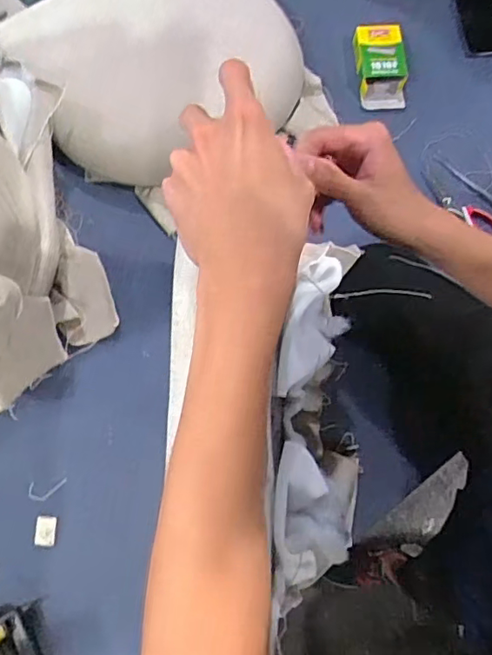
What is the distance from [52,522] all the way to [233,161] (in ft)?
2.06

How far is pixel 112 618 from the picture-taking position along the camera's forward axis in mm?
753

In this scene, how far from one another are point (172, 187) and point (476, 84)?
797mm

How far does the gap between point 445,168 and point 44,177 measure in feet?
2.00

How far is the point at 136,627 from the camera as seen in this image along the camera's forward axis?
2.489 feet

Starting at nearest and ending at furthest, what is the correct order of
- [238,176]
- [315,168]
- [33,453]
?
[238,176], [315,168], [33,453]

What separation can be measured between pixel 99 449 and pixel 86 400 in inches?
2.86

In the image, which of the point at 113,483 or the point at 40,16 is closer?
the point at 113,483

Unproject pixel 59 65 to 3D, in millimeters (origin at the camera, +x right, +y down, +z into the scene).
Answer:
(-295, -415, 879)

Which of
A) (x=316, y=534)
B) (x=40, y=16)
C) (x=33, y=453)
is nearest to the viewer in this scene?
(x=316, y=534)

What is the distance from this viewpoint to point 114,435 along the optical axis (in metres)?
0.82

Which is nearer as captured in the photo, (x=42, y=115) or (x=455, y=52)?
(x=42, y=115)

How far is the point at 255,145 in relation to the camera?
1.028 ft

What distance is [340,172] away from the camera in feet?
1.40

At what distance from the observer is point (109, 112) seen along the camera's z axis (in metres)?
0.83

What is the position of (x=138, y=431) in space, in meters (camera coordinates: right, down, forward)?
(-0.157, 0.152, 0.828)

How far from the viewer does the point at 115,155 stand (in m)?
0.85

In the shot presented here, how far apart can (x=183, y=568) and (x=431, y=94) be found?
883 mm

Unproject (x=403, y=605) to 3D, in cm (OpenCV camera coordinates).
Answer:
(36.0, 63.5, 130.9)

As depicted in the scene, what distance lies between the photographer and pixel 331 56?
98.8 cm

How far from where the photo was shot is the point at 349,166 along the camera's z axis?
16.87 inches

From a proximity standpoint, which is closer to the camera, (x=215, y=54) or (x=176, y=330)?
(x=176, y=330)

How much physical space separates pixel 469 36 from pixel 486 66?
0.06m
